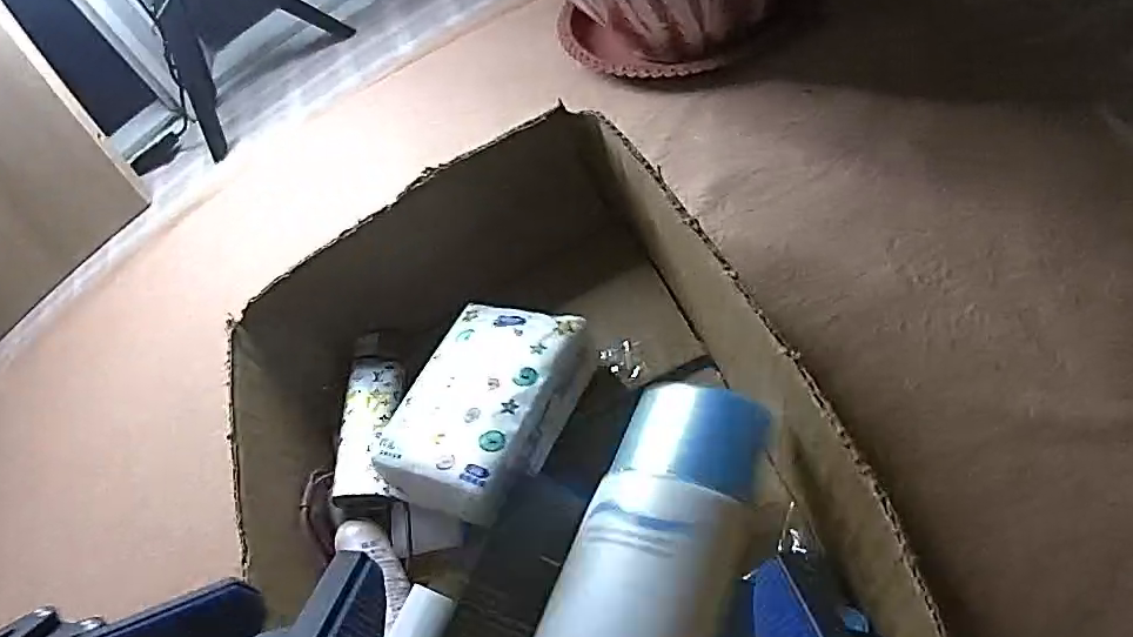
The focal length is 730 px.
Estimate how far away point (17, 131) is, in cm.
43.4
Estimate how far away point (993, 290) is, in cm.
23.3
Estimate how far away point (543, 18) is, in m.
0.425
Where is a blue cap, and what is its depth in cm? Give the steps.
Position in the image: (696, 434)
Edge pixels: (631, 420), (761, 452)
Size in pixels = √((761 - 631)² + (452 - 420)²) = 134 px
Real size ≈ 3.8 cm
Distance from the camera = focal length × real size / size in pixels = 730 × 3.8 / 134 = 20.7 cm
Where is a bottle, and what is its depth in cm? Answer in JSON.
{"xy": [631, 619], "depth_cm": 17.3}
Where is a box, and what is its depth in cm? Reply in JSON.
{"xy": [552, 216], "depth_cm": 29.2}
